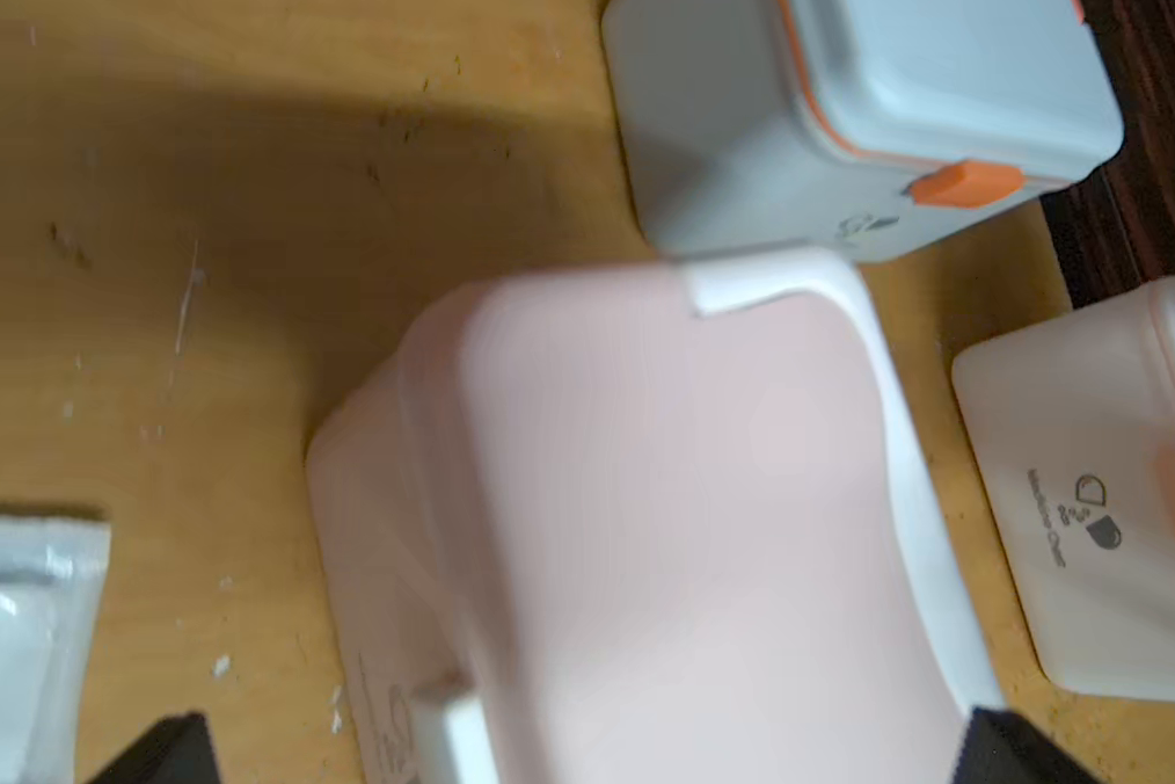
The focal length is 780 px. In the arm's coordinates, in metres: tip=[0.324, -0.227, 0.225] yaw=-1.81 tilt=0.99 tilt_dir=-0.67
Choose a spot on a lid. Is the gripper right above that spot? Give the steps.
Lid: pixel (943, 46)
Spot straight below the gripper: (231, 698)
Gap right in the image ≈ 0.210 m
Gap up in the image ≈ 0.227 m
Image right, in the arm's axes = (cos(yaw), sin(yaw)) = (cos(-1.81), sin(-1.81)) = (-0.237, -0.972)
Image up, in the arm's axes = (-sin(yaw), cos(yaw)) = (0.972, -0.237)
Move = gap right × image right + gap up × image up = 0.210 × (-0.237, -0.972) + 0.227 × (0.972, -0.237) = (0.171, -0.258) m
New position = tip + move = (0.324, -0.227) + (0.171, -0.258) = (0.495, -0.485) m
Distance to move = √(0.171² + (-0.258)²) = 0.310 m
Lined up (within 0.02 m)? 0.310 ≥ 0.02, so no
